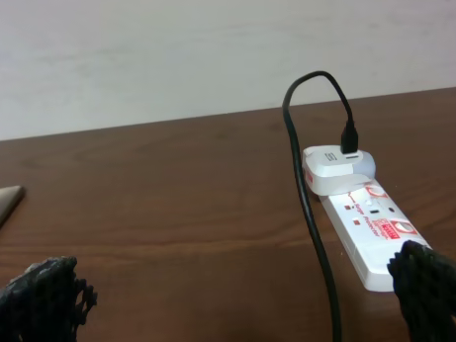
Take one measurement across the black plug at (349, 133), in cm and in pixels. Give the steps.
Actual span: about 3.4 cm
Endpoints: (349, 121), (349, 152)
Span in the image = 152 - 121 = 31 px
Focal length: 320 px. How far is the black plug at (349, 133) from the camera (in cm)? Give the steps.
Distance = focal length * actual span / span in the image = 320 * 3.4 / 31 = 35.1 cm
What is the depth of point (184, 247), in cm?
33.3
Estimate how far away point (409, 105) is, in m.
0.569
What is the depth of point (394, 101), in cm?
58.8
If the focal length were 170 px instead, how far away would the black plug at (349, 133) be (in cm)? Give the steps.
Distance = focal length * actual span / span in the image = 170 * 3.4 / 31 = 18.6 cm
